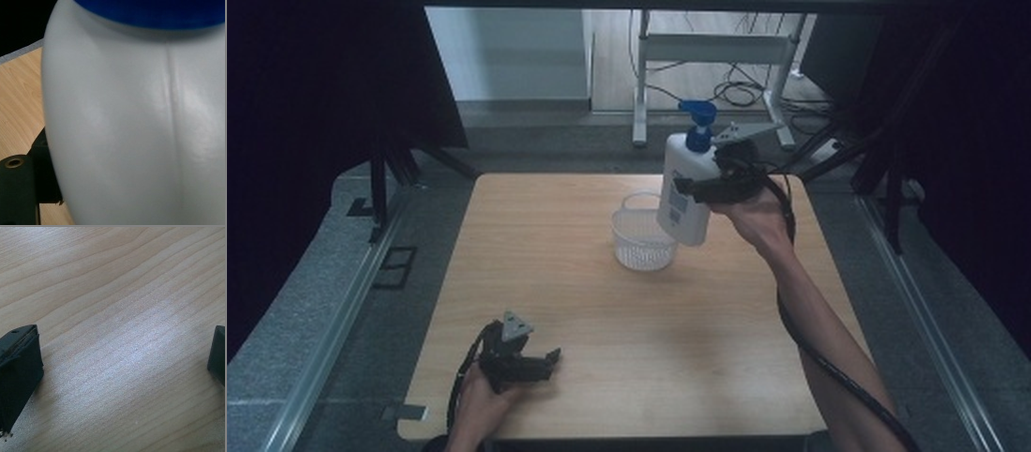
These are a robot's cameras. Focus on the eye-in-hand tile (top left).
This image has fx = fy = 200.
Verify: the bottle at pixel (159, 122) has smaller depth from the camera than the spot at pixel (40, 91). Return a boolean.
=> True
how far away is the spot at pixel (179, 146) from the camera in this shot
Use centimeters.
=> 5.8 centimeters
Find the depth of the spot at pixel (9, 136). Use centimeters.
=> 38.6 centimeters
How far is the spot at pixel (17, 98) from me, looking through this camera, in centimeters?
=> 44.8 centimeters
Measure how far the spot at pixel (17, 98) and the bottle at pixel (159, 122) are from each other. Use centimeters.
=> 45.0 centimeters
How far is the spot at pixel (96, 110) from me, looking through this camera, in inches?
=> 2.4 inches
